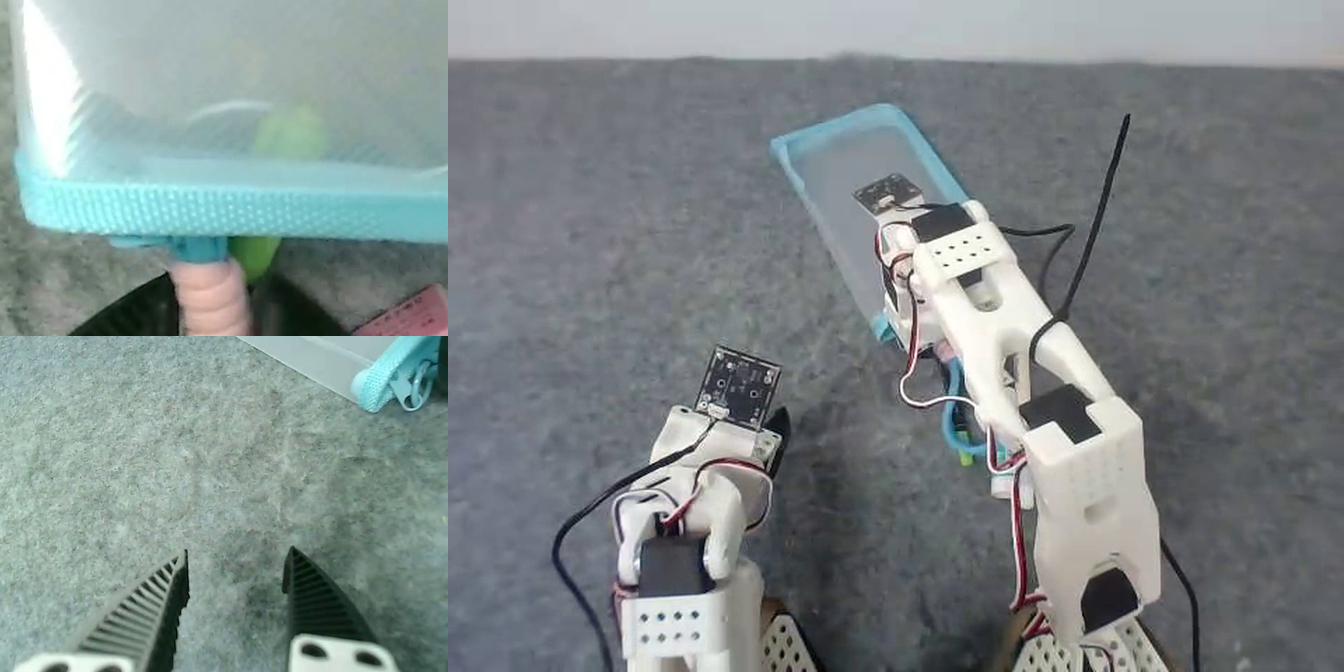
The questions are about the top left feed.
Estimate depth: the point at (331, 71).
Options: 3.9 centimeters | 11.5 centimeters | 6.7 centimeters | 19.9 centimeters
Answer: 11.5 centimeters
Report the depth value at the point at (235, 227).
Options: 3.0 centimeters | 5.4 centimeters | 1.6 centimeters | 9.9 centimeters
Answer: 9.9 centimeters
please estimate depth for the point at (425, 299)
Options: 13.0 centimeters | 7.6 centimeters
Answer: 13.0 centimeters
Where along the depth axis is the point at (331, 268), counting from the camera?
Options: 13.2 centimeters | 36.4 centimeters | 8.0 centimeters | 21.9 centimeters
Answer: 13.2 centimeters
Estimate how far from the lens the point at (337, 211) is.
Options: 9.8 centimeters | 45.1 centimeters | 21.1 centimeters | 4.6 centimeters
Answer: 9.8 centimeters
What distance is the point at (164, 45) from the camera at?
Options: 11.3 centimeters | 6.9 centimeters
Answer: 11.3 centimeters
